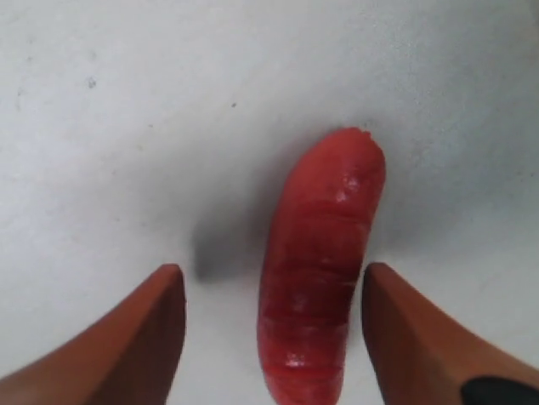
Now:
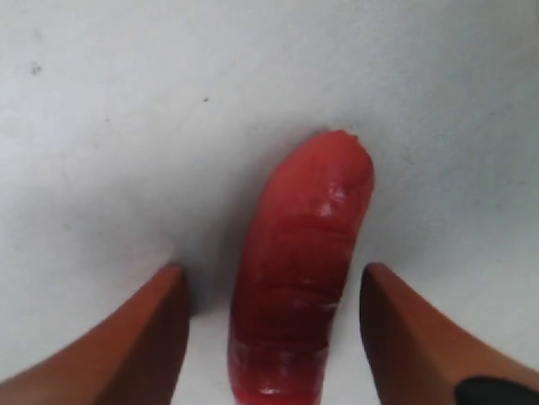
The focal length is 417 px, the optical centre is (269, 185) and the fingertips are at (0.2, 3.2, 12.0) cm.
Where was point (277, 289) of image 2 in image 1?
[300, 267]
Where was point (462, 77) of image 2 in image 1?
[467, 75]
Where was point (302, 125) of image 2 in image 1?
[319, 123]
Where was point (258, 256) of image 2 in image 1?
[283, 238]
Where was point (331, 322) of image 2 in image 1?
[350, 301]
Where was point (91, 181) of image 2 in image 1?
[135, 178]
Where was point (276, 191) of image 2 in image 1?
[298, 180]
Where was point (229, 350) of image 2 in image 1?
[258, 327]
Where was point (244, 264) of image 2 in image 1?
[270, 245]
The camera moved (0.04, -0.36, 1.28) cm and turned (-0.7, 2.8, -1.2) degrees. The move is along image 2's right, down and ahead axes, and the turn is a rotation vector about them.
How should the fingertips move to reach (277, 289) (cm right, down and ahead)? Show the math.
In image 1: (300, 267)
Lens distortion: small
With the camera's turn undone = (300, 267) rotated by (0.7, -2.8, 1.2) degrees = (278, 262)
Shift in y = 262 - 289 = -27 px
Pixels from centre = 262 - 185 = 77 px
Depth = (focal length * move down - pixels from centre * move ahead) / shift = (417 * (-0.36) - 77 * 1.28) / (-27) = (-150.12 - 98.56) / (-27) = -248.68 / (-27) = 9.2 cm
Right of the camera = (x - centre x) * depth / focal length = (277 - 269) * 9.2 / 417 = 0.2 cm
Down from the camera = (y - centre y) * depth / focal length = (289 - 185) * 9.2 / 417 = 2.3 cm
Offset = (right, down, depth) - fingertips = (0.2, 2.3, 9.2) - (0.2, 3.2, 12.0) = (0.0, -0.9, -2.8) cm
If I closed now, would that point be between the fingertips? no
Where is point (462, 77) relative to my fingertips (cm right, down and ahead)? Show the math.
In image 1: (467, 75)
Lens distortion: small
With the camera's turn undone = (467, 75) rotated by (0.7, -2.8, 1.2) degrees = (445, 76)
Shift in x = 445 - 462 = -17 px
Pixels from centre = 445 - 269 = 176 px
Depth = (focal length * move right - pixels from centre * move ahead) / shift = (417 * 0.04 - 176 * 1.28) / (-17) = (16.68 - 225.28) / (-17) = -208.6 / (-17) = 12.3 cm
Right of the camera = (x - centre x) * depth / focal length = (462 - 269) * 12.3 / 417 = 5.7 cm
Down from the camera = (y - centre y) * depth / focal length = (77 - 185) * 12.3 / 417 = -3.2 cm
Offset = (right, down, depth) - fingertips = (5.7, -3.2, 12.3) - (0.2, 3.2, 12.0) = (5.5, -6.4, 0.3) cm
If I closed now, would that point be between the fingertips? no
